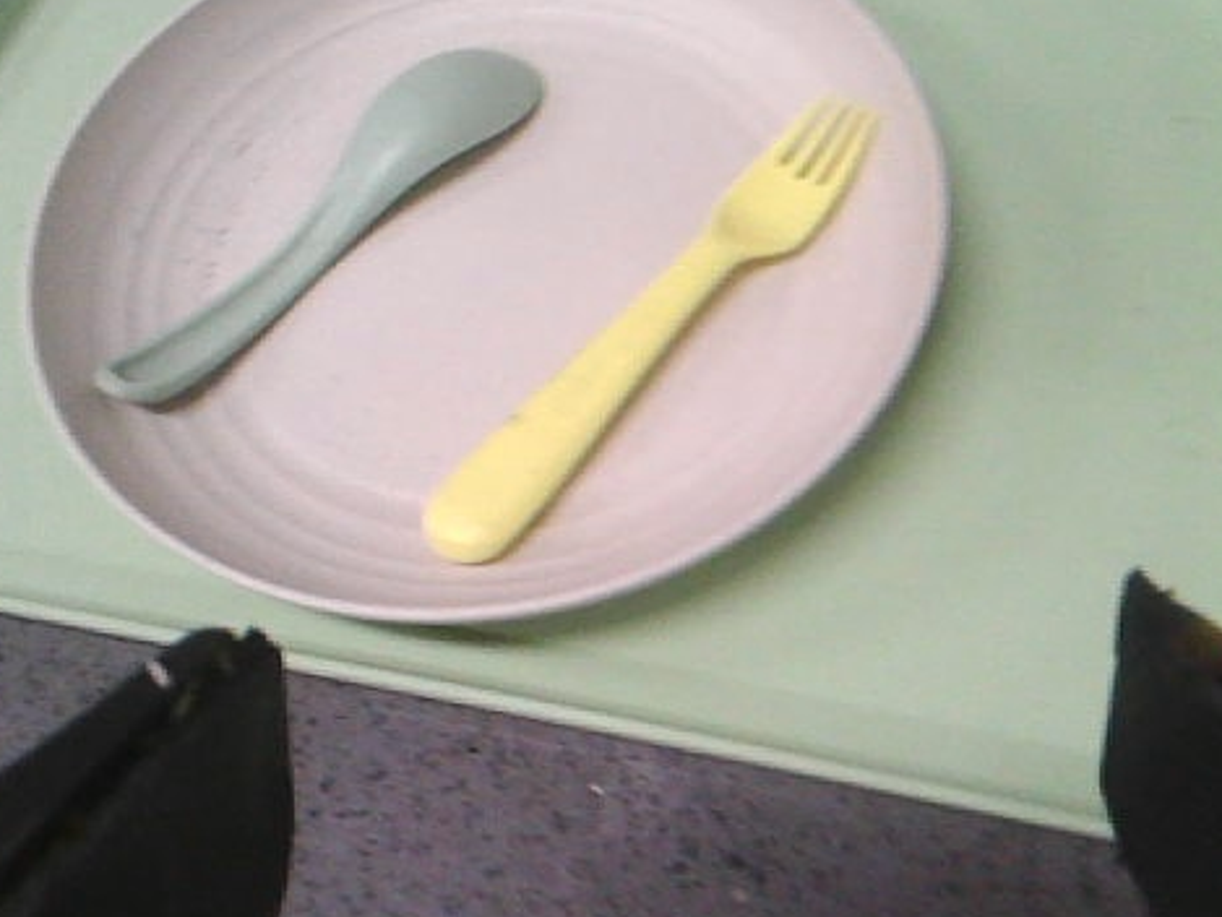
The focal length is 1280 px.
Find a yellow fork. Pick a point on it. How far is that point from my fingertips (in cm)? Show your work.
Where the fingertips would meet: at (694, 712), depth ≈ 11.7 cm
Yellow fork: at (642, 324), depth ≈ 31.6 cm
Ahead = object depth − fingertip depth = 31.6 − 11.7 = 19.9 cm
Right of the fingertips ≈ -0.8 cm
Down from the fingertips ≈ -4.1 cm
Total distance = √(ahead² + right² + down²) = √(19.9² + (-0.8)² + (-4.1)²) = 20.3 cm
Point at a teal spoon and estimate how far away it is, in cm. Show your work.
Pixel: (332, 209)
Edges: (105, 392), (511, 57)
Size in pixels = √((511 − 105)² + (392 − 57)²) = 526 px
True size ≈ 14.2 cm
Distance from the camera = focal length × true size / size in pixels = 1280 × 14.2 / 526 = 34.6 cm
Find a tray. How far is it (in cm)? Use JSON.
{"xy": [1085, 287], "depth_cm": 32.6}
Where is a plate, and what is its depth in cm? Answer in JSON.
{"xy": [227, 157], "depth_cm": 36.1}
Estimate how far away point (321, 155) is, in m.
0.36
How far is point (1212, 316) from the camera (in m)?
0.32
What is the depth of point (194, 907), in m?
0.10
